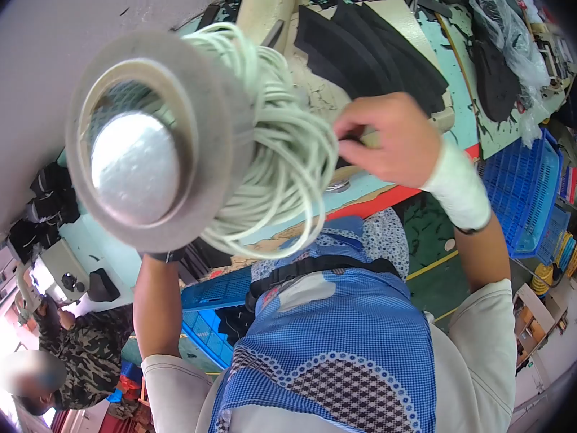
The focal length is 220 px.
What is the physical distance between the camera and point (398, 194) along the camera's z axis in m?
0.447

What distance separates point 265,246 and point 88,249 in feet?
2.044

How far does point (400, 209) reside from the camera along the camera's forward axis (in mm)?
1293

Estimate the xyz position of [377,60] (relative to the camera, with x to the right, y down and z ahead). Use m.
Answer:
(0.100, -0.167, 0.182)

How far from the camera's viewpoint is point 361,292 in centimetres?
26.5

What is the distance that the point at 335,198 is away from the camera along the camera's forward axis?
0.431 meters

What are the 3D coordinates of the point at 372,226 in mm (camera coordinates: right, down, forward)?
(155, 18, 387)

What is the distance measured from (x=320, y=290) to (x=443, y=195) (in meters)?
0.198

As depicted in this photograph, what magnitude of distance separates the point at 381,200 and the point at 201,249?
407mm

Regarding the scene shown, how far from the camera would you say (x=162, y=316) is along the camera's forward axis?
224mm

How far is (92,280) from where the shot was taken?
0.509m

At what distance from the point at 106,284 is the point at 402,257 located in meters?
0.854

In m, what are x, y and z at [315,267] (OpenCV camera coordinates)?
(0.040, 0.075, 0.322)

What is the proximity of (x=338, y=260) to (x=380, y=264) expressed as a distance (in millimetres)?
82

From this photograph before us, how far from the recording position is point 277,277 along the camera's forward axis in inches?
13.54

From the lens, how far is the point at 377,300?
0.821 feet

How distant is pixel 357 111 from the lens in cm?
15.7
